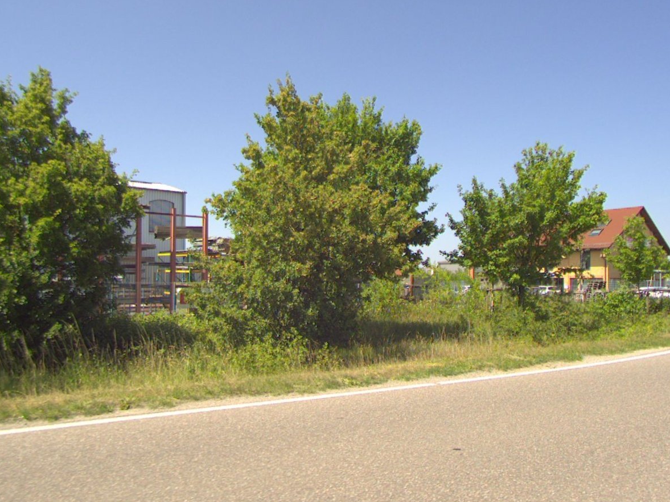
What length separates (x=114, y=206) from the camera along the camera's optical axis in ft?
47.4

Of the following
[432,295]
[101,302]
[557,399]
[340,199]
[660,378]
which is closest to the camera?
[557,399]

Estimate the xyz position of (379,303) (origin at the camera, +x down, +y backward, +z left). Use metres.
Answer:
(2.46, -27.34, -2.09)

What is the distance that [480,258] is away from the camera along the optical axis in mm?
21017

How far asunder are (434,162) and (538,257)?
4.63m

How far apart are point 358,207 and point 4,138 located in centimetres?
871

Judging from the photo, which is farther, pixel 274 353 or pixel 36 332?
pixel 36 332

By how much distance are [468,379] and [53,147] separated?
37.3 feet

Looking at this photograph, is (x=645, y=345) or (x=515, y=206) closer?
(x=645, y=345)

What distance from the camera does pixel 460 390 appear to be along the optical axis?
704 cm

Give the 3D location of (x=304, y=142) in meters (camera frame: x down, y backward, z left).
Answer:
(-2.58, -14.06, 0.77)

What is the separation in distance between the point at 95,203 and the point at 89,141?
2297 millimetres

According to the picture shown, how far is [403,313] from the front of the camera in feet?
80.6

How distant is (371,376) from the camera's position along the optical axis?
7843mm

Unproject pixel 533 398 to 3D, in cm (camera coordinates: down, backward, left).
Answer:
(169, -682, -233)

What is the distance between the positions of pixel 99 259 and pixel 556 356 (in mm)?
10598

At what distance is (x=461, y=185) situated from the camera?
1971 centimetres

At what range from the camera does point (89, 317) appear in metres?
13.8

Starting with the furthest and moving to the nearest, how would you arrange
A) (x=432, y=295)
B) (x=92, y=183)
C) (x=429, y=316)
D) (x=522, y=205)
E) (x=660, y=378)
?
(x=432, y=295)
(x=429, y=316)
(x=522, y=205)
(x=92, y=183)
(x=660, y=378)

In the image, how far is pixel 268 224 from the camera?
481 inches

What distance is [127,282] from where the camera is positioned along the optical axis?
2196 cm

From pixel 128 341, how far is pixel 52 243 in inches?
158

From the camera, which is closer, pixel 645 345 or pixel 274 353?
pixel 274 353
